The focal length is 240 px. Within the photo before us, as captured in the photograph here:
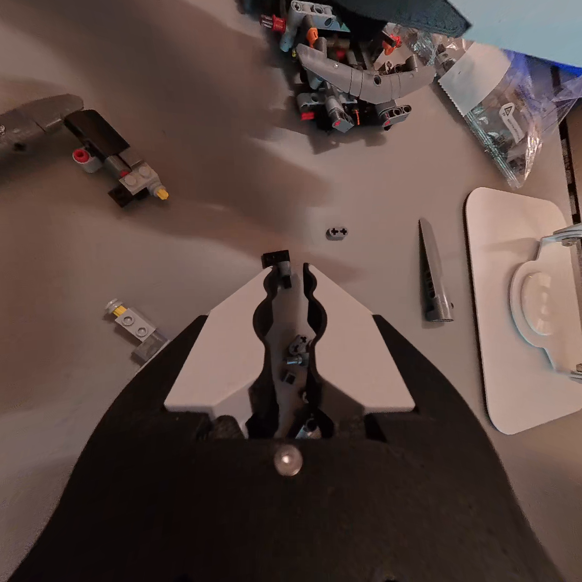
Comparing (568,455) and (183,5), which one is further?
(568,455)

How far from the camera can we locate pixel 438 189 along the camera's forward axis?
218mm

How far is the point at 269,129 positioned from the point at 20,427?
20.7 cm

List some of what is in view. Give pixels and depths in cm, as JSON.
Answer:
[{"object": "part-built grey model", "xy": [356, 72], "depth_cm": 15.3}, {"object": "grey wedge", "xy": [433, 274], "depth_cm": 19.3}, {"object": "table", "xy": [189, 252], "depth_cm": 14.0}, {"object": "grey connector", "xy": [336, 232], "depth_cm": 17.1}, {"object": "yellow pin", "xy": [120, 311], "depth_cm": 11.7}]

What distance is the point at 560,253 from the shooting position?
10.62 inches

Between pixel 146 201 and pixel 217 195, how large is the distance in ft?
0.128

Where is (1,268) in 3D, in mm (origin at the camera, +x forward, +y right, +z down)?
(111, -131, -10)

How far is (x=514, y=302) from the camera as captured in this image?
228 mm

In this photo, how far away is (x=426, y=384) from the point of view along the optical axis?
6.9cm

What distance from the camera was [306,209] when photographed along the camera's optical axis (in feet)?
0.556

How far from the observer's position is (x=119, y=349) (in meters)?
0.123

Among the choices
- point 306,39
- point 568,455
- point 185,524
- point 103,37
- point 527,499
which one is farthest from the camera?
point 568,455

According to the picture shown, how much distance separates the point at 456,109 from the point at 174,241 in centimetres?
28.8

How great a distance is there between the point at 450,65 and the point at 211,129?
0.224 meters

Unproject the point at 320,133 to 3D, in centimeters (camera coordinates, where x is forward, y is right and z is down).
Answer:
(18.0, 2.2, -11.6)

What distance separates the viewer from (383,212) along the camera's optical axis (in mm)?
194

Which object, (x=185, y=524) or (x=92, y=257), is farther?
(x=92, y=257)

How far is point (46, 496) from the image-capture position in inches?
4.26
